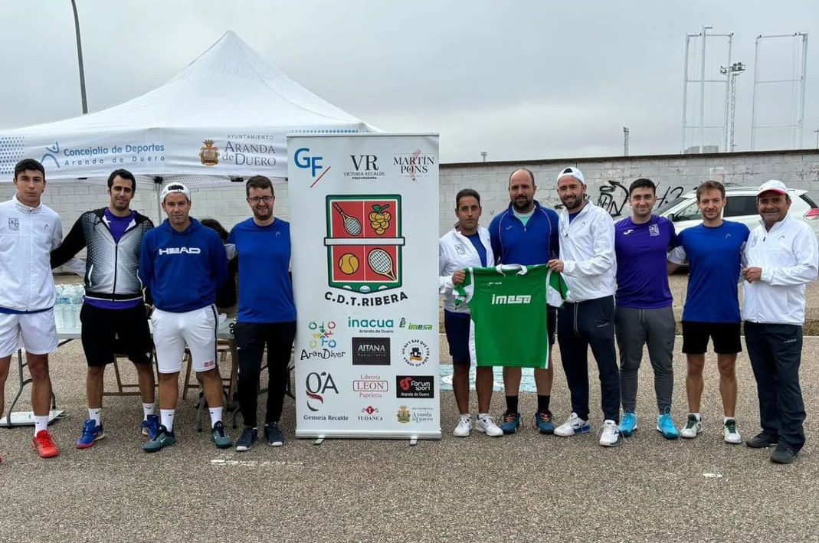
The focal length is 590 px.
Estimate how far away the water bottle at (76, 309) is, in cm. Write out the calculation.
Edges: (77, 284), (77, 327)
True size ≈ 36.6 cm
Size in pixels = 327 − 284 = 43 px
Depth = focal length × true size ÷ size in pixels = 590 × 36.6 ÷ 43 = 502.2 cm
